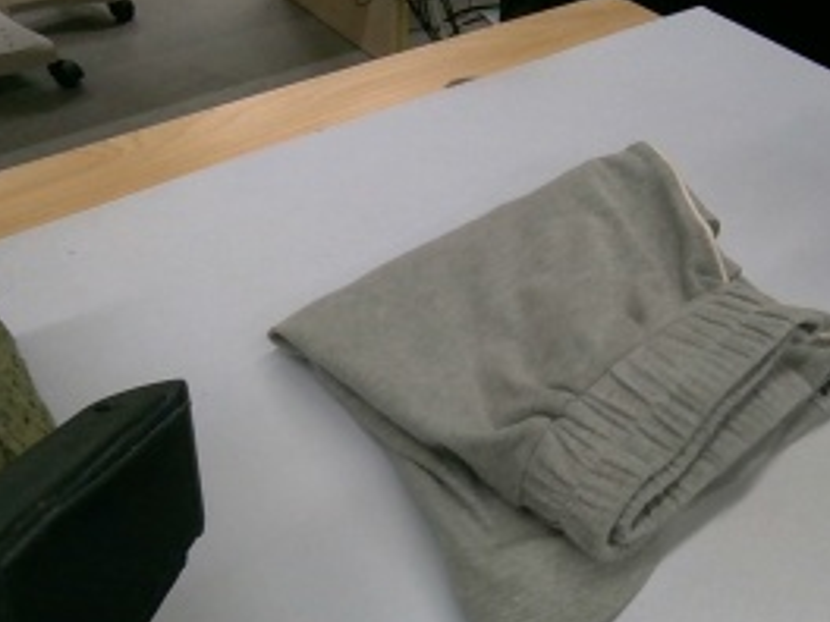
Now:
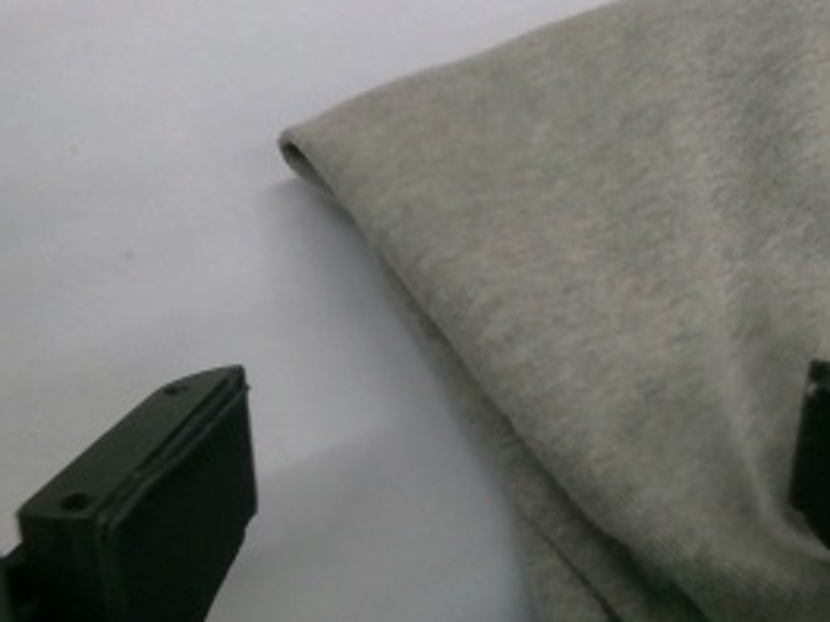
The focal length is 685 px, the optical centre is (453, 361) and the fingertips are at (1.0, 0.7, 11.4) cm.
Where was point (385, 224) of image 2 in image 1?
[322, 355]
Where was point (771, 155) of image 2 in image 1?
[481, 305]
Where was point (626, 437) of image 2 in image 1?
[426, 406]
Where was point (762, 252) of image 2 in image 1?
[483, 342]
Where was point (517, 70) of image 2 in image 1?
[368, 288]
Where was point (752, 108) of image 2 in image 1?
[470, 287]
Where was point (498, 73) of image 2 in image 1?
[359, 291]
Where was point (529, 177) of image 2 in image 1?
[379, 329]
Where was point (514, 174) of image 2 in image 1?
[372, 329]
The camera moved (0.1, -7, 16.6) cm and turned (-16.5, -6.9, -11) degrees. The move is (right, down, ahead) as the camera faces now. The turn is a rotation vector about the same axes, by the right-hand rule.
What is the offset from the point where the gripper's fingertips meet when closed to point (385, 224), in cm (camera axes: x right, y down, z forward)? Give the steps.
Match in image 1: (322, 355)
Lens distortion: small
Corrected for the turn = (322, 355) rotated by (16.5, 6.9, 11) degrees = (425, 136)
Shift in y = 136 - 224 = -88 px
Pixels from centre = 136 - 361 = -225 px
Depth = (focal length × move down - pixels from centre × move ahead) / shift = (685 × (-7) - (-225) × 16.6) / (-88) = (-4795 - (-3735)) / (-88) = -1060 / (-88) = 12.0 cm
Right of the camera = (x - centre x) × depth / focal length = (385 - 453) × 12.0 / 685 = -1.2 cm
Down from the camera = (y - centre y) × depth / focal length = (224 - 361) × 12.0 / 685 = -2.4 cm
From the fingertips = (right, down, depth) - fingertips = (-1.2, -2.4, 12.0) - (1.0, 0.7, 11.4) = (-2.2, -3.1, 0.6) cm
Between the fingers? no
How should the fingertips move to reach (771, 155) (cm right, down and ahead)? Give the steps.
Match in image 1: (481, 305)
Lens distortion: small
Corrected for the turn = (481, 305) rotated by (16.5, 6.9, 11) degrees = (600, 110)
Shift in x = 600 - 771 = -171 px
Pixels from centre = 600 - 453 = 147 px
Depth = (focal length × move right - pixels from centre × move ahead) / shift = (685 × 0.1 - 147 × 16.6) / (-171) = (68.5 - 2440.2) / (-171) = -2371.7 / (-171) = 13.9 cm
Right of the camera = (x - centre x) × depth / focal length = (771 - 453) × 13.9 / 685 = 6.5 cm
Down from the camera = (y - centre y) × depth / focal length = (155 - 361) × 13.9 / 685 = -4.2 cm
From the fingertips = (right, down, depth) - fingertips = (6.5, -4.2, 13.9) - (1.0, 0.7, 11.4) = (5.5, -4.9, 2.5) cm
Between the fingers? no
